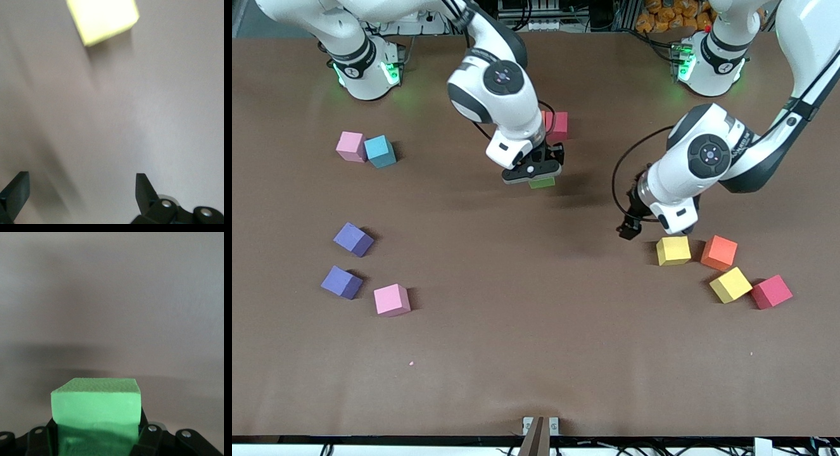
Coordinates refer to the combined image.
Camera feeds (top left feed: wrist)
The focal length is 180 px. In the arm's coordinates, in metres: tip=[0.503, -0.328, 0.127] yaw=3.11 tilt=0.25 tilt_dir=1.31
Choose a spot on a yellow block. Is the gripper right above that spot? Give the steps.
Yellow block: at (102, 19)
Where the gripper would land: (92, 125)
Gap right in the picture: about 0.017 m
Gap up in the picture: about 0.144 m
Picture right, in the arm's axes = (cos(yaw), sin(yaw)) = (cos(3.11), sin(3.11)) = (-1.000, 0.032)
Picture up, in the arm's axes = (-sin(yaw), cos(yaw)) = (-0.032, -1.000)
Move = gap right * picture right + gap up * picture up = 0.017 * (-1.000, 0.032) + 0.144 * (-0.032, -1.000) = (-0.022, -0.143) m
Goal = tip + move = (0.503, -0.328) + (-0.022, -0.143) = (0.481, -0.471) m
Length of the move = sqrt((-0.022)^2 + (-0.143)^2) = 0.145 m
Lined up (within 0.02 m)? 0.145 >= 0.02, so no
